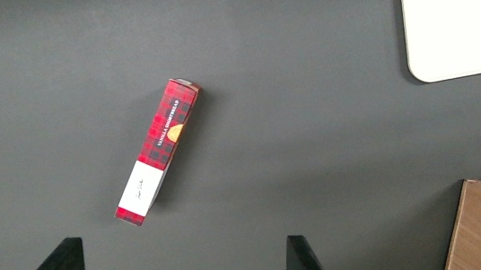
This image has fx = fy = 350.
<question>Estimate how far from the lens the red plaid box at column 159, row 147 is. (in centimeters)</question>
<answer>48.5</answer>
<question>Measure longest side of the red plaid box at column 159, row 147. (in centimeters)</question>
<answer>22.1</answer>
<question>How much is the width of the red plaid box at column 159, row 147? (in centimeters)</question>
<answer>4.3</answer>
